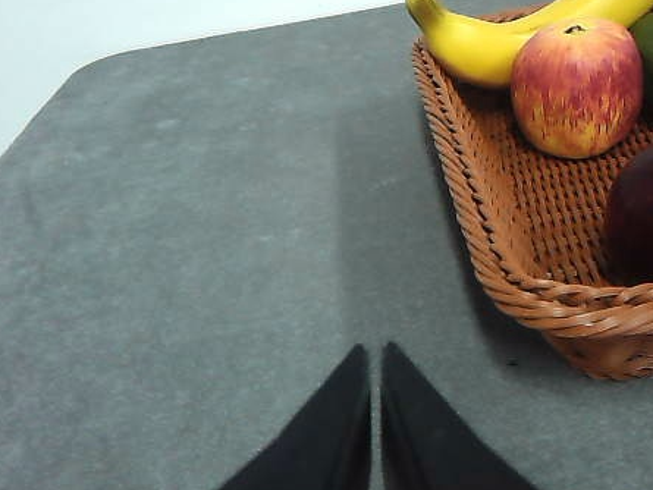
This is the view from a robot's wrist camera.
<question>What's the camera depth reading for the surface at column 87, row 214 (mm)?</question>
<answer>about 448 mm</answer>
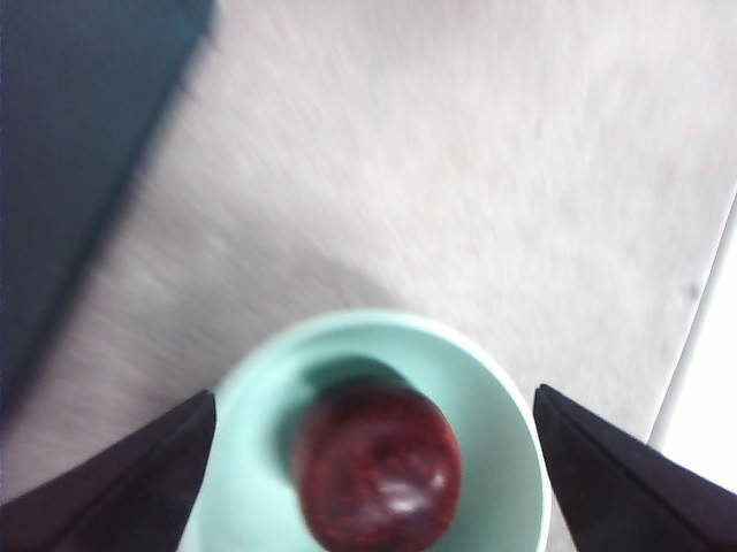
<question>What's the camera depth reading for the plum at column 374, row 466 (mm)?</question>
<answer>about 168 mm</answer>
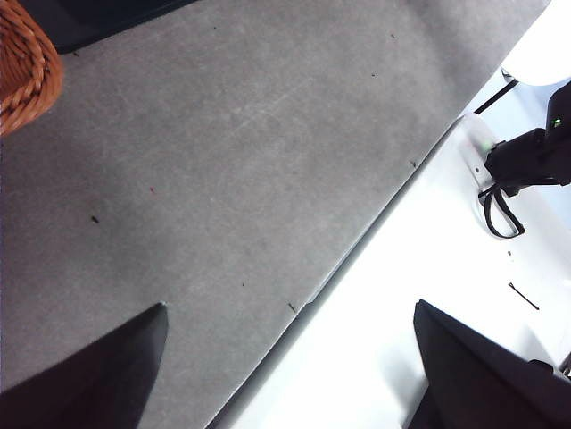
<question>What's the camera depth reading for the surface at column 377, row 243 (mm)?</question>
<answer>about 384 mm</answer>
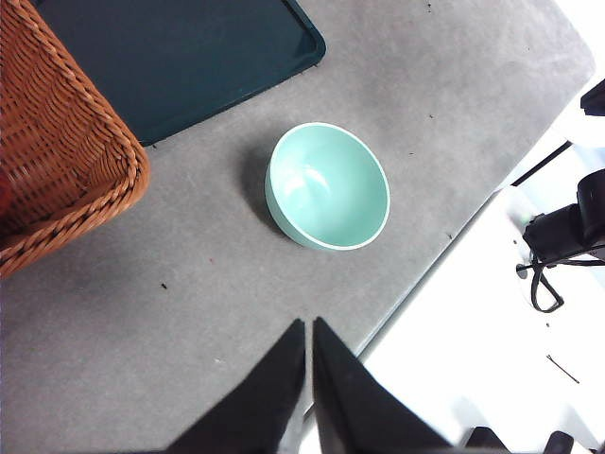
<question>What's the camera depth reading for the bowl at column 328, row 187 (mm)?</question>
<answer>about 434 mm</answer>
